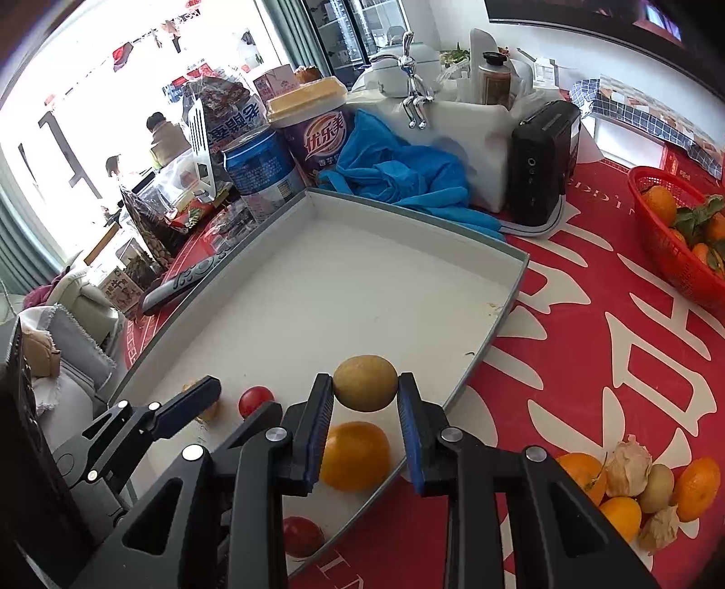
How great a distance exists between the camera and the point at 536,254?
0.182m

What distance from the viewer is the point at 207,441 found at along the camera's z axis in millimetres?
155

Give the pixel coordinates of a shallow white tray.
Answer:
(512,290)

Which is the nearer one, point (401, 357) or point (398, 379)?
point (398, 379)

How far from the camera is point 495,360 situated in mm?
147

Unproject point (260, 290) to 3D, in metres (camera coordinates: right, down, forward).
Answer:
(-0.090, -0.017, 0.229)

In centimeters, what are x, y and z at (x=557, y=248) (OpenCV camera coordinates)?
(15.1, -4.8, 17.9)

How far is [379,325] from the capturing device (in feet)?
0.583

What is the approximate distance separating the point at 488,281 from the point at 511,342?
0.142ft

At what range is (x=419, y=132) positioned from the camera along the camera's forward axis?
0.650 ft

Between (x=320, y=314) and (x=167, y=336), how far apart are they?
0.140 metres

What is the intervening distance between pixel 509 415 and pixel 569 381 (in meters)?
0.042

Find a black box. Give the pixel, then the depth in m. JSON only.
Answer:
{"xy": [542, 168], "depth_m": 0.148}

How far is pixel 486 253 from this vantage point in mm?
157

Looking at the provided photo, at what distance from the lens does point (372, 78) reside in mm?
234

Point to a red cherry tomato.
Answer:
(255, 399)

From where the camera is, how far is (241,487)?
0.052m

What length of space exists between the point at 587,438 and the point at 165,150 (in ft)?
7.181

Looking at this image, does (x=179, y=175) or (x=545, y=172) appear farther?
(x=179, y=175)

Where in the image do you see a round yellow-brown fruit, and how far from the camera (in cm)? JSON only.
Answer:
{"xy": [366, 383], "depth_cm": 10.7}
